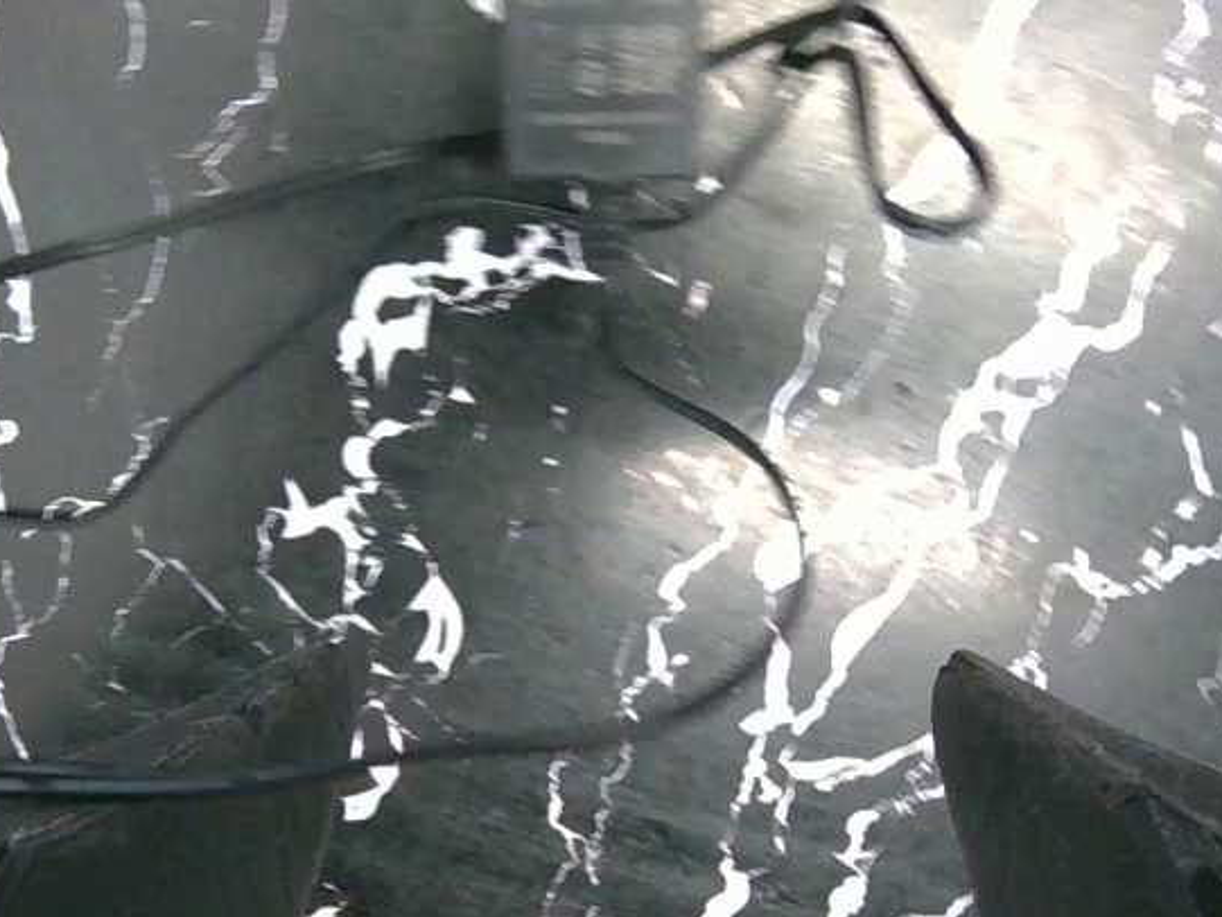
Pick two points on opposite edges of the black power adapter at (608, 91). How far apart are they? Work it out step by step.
Actual size ≈ 3.2 cm
Endpoints: (502, 91), (699, 91)
Apparent size = 699 − 502 = 197 px
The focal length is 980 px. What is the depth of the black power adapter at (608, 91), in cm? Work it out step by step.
Distance = focal length × actual size ÷ apparent size = 980 × 3.2 ÷ 197 = 15.9 cm
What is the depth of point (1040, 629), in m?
0.245
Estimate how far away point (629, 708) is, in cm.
25.3
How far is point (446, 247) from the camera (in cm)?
20.7
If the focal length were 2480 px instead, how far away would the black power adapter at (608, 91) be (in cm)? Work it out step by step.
Distance = focal length × actual size ÷ apparent size = 2480 × 3.2 ÷ 197 = 40.3 cm
